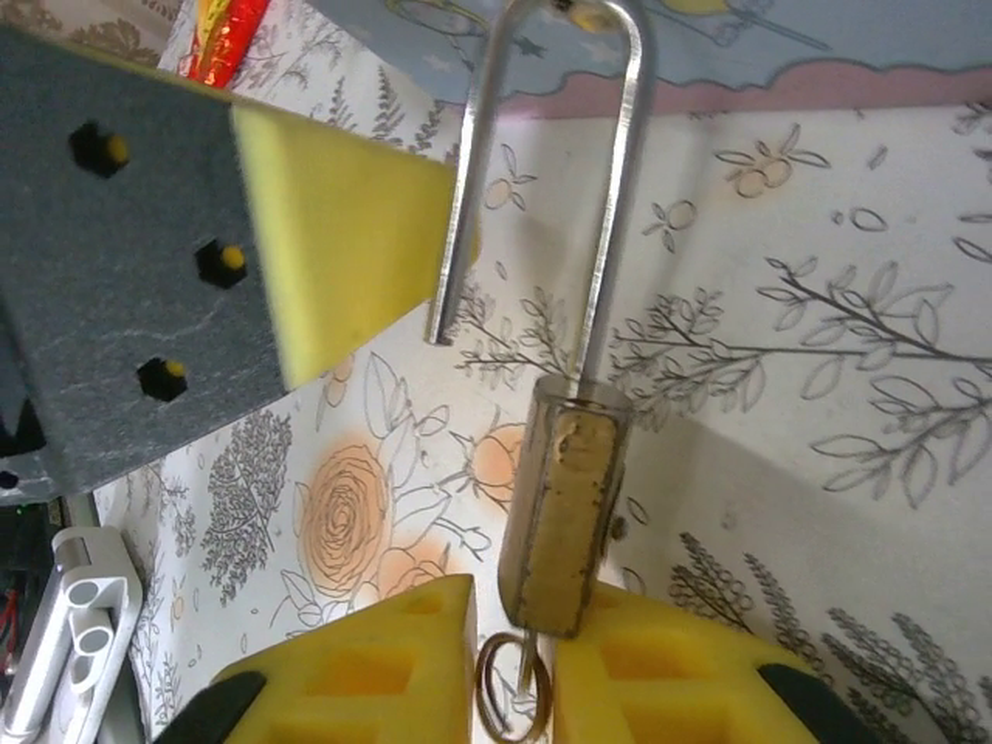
1. Would pulling the pale blue tin near <775, 45> to the right bring it closer to the centre of the photo?
[A] yes
[B] no
B
2. Is the pale blue tin near <775, 45> closer to the image's right edge than to its left edge?
[A] yes
[B] no
A
